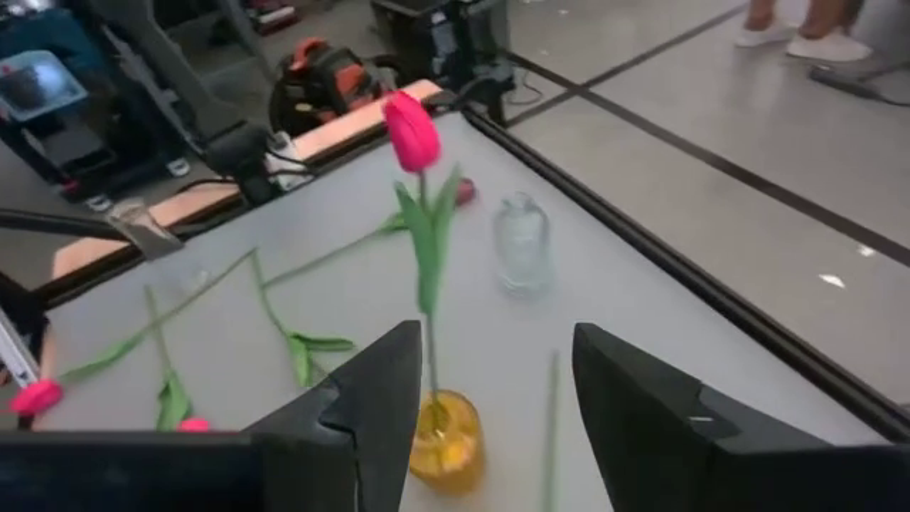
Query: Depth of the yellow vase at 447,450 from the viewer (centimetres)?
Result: 34.7 centimetres from the camera.
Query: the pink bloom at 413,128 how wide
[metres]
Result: About 0.026 metres, judging by the image.
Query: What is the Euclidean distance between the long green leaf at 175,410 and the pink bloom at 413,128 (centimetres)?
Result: 44.8 centimetres or so.
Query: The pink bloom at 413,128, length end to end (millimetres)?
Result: Approximately 46 millimetres.
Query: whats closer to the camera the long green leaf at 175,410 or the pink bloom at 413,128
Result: The closer one is the pink bloom.
